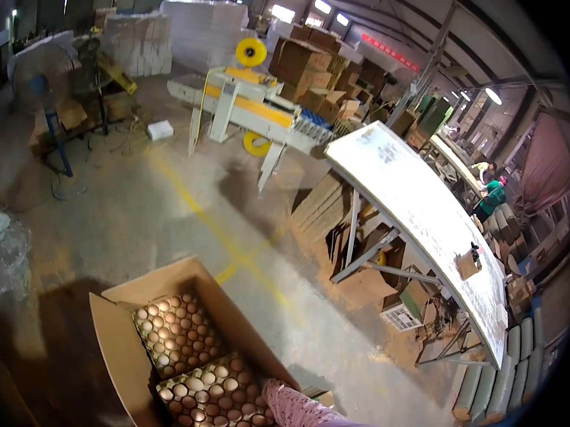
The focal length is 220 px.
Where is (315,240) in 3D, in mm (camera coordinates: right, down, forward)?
(234, 205, 1654)

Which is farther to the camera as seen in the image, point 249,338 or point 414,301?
point 414,301

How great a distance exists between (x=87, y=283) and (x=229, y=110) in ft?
4.981

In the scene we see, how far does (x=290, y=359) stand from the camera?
1.160 metres

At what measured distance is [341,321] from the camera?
1425mm

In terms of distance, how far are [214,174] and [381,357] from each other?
2.089 meters

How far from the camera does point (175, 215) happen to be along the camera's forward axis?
1.457m

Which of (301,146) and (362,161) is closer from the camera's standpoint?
(362,161)

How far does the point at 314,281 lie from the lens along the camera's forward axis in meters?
1.526

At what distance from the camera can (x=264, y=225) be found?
1.624 meters

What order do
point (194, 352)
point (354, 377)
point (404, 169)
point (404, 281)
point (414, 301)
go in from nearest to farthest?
point (194, 352), point (354, 377), point (414, 301), point (404, 169), point (404, 281)

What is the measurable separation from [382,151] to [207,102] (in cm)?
138.3

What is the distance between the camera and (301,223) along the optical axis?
5.564 ft

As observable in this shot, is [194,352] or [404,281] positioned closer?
[194,352]

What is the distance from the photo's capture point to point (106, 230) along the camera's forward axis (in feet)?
3.741

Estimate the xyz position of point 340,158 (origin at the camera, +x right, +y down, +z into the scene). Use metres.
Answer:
(0.310, -0.297, 1.145)

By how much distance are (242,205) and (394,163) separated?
1.210 m

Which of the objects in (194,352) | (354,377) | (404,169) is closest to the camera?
(194,352)

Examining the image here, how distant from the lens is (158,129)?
1.870 metres

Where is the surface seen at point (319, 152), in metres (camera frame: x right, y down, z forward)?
(0.243, -0.418, 1.468)

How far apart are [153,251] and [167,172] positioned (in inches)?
29.68

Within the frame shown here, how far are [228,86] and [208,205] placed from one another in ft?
2.882

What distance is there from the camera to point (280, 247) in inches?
60.32
